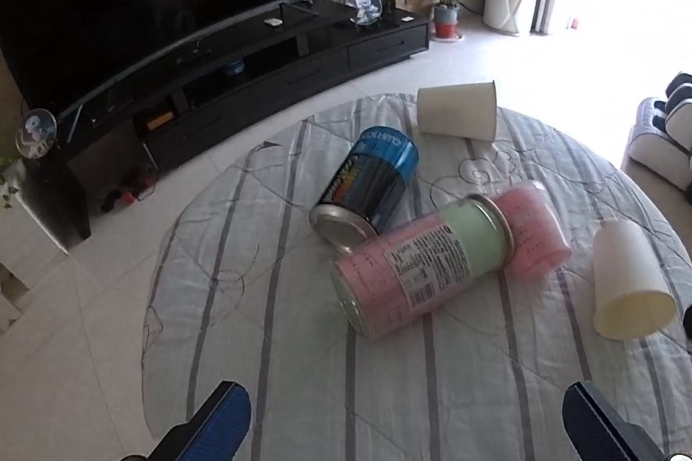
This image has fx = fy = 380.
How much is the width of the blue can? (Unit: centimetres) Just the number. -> 5.9
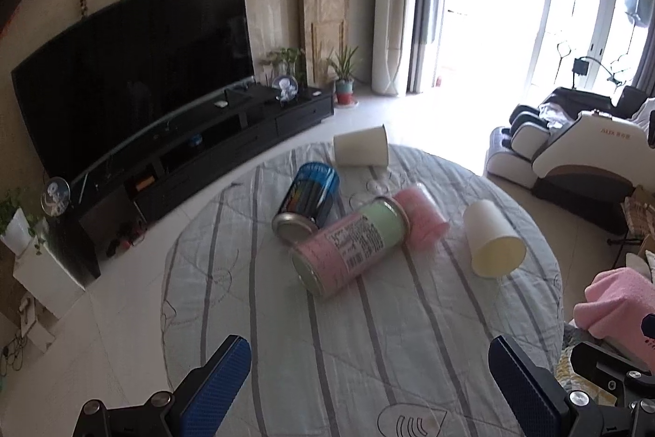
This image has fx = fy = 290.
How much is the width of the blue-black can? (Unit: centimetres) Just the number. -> 6.0
